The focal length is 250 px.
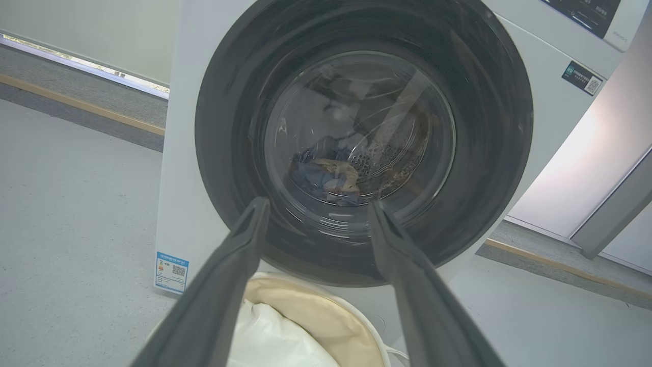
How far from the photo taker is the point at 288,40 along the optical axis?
32.4cm

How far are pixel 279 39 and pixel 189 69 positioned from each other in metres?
0.14

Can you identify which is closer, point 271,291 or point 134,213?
point 271,291

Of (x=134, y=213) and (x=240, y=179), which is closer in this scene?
(x=240, y=179)

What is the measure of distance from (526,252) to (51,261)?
1.86 metres

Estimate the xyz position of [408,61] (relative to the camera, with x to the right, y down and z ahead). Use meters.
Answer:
(0.121, -0.164, 0.355)

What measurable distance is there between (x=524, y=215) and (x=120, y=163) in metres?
2.21

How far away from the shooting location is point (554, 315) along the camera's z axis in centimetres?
104.7

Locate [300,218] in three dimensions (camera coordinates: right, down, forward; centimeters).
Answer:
(-4.3, 7.8, 46.9)

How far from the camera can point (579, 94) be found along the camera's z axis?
1.170 feet

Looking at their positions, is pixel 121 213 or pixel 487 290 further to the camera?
pixel 487 290

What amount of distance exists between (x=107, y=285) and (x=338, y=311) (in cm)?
53.2

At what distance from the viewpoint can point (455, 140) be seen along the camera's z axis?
398 millimetres

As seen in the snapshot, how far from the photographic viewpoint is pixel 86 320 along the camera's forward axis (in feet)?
1.59

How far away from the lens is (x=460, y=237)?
0.42 m

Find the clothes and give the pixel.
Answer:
[326,176]

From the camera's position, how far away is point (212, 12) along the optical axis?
315mm

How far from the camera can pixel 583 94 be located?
356mm
